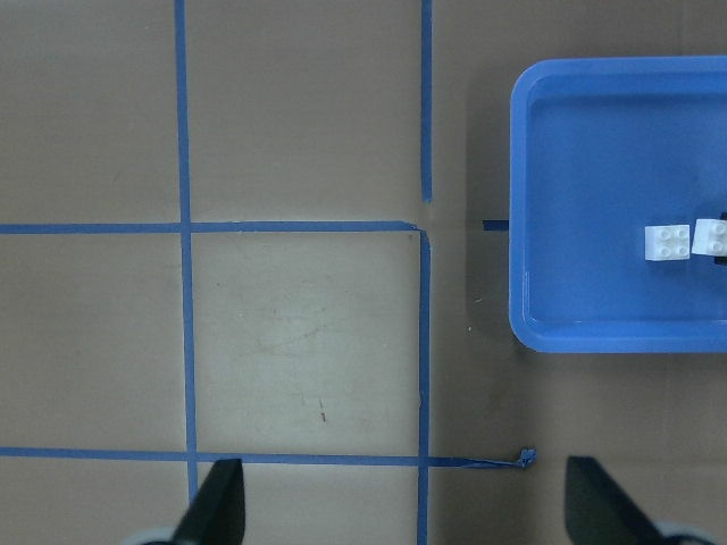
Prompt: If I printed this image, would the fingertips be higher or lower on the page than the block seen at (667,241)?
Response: Lower.

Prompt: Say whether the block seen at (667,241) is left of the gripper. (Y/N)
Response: N.

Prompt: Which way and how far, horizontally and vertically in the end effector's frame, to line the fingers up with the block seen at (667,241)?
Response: Right 0.264 meters, up 0.051 meters.

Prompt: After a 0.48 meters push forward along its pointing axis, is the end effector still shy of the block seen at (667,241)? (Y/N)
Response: N.

